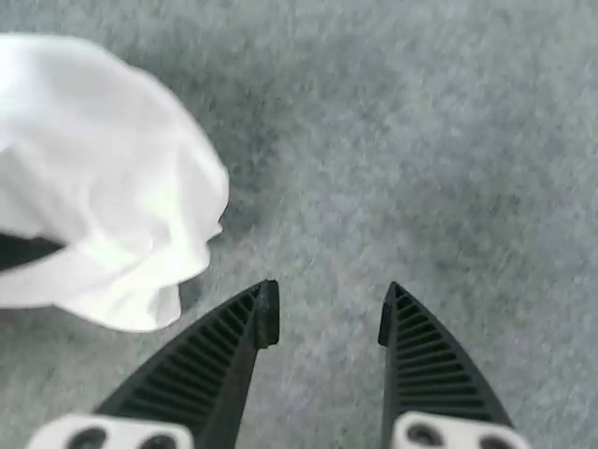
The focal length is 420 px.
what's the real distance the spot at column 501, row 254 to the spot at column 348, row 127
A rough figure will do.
Around 0.14 metres.
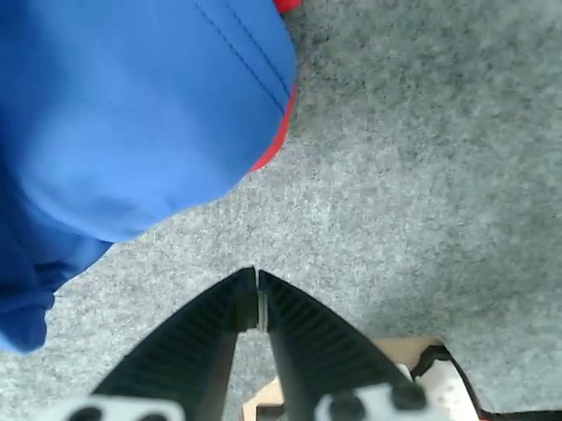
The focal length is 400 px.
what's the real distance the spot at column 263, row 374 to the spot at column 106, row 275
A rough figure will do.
Around 0.11 metres.
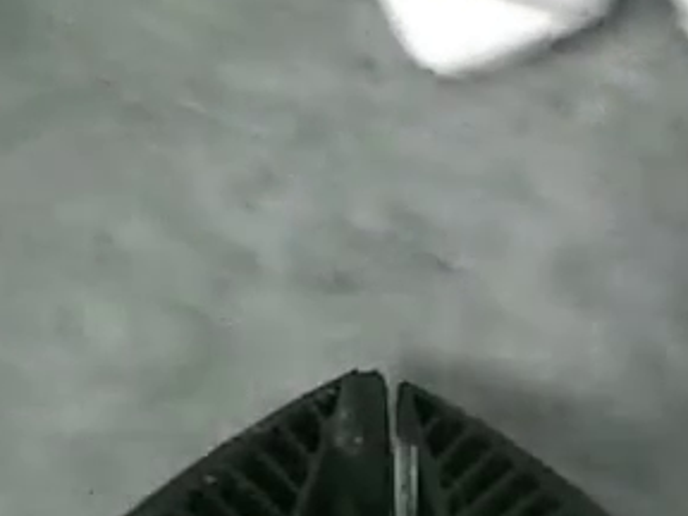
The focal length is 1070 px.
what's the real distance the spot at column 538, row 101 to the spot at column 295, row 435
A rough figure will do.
Around 0.05 metres.
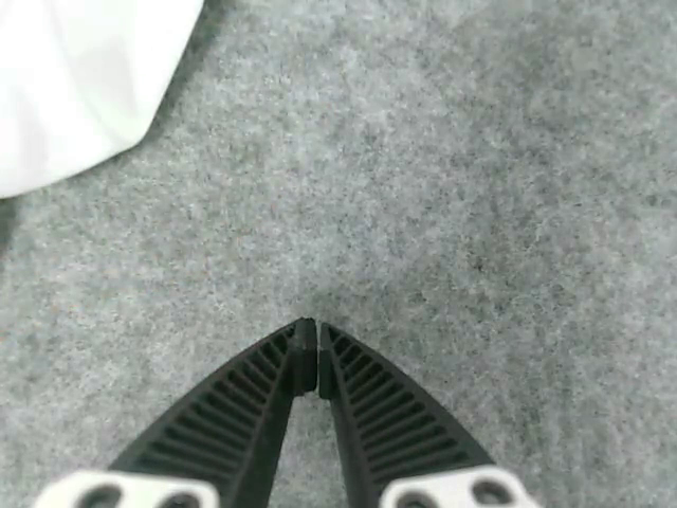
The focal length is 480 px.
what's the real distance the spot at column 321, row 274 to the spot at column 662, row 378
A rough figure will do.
Around 0.10 metres.
